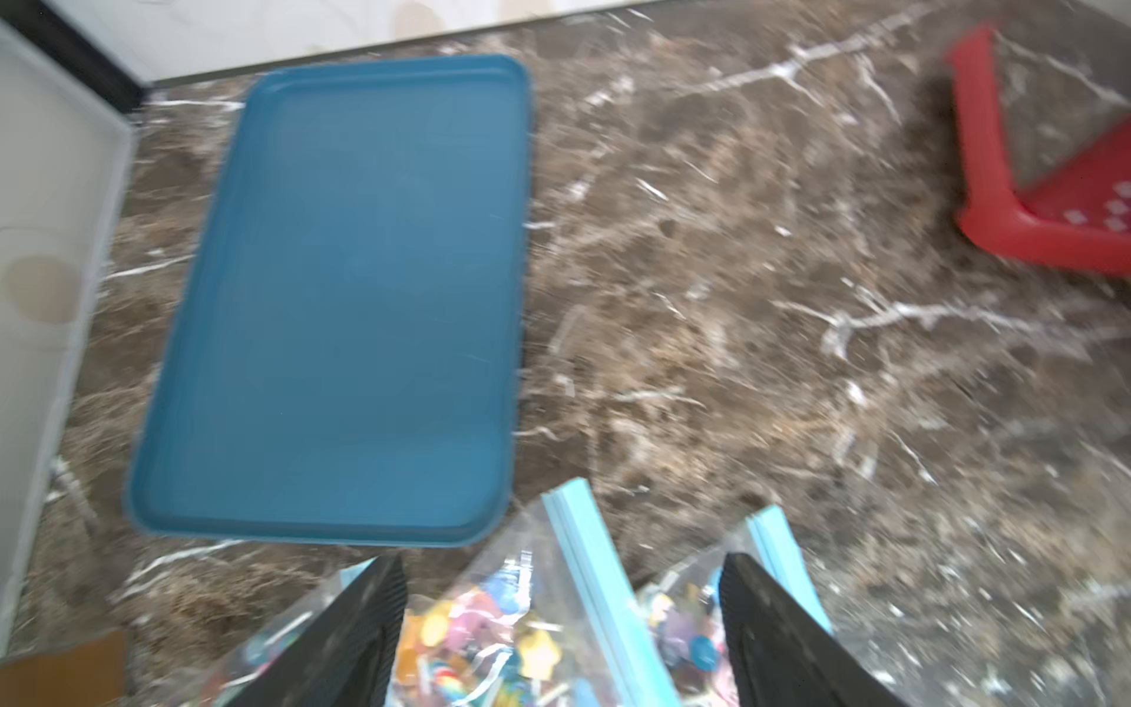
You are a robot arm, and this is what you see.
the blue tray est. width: 274 mm.
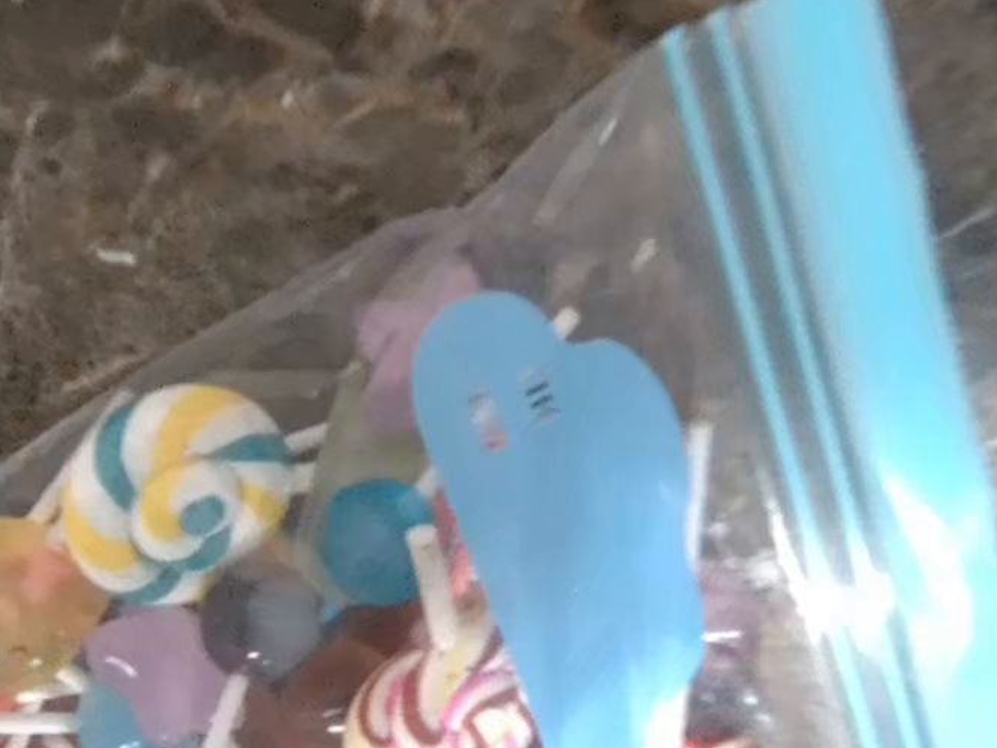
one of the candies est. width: 28 mm.
